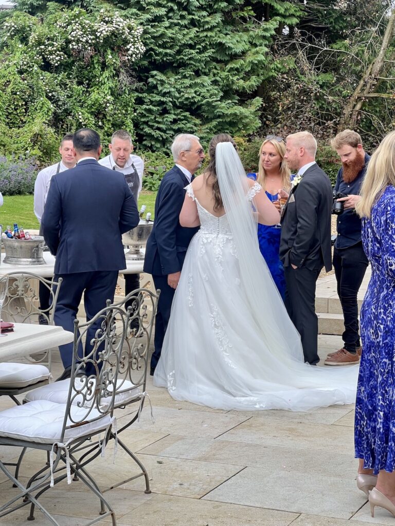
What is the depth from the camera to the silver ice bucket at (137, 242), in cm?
625.8
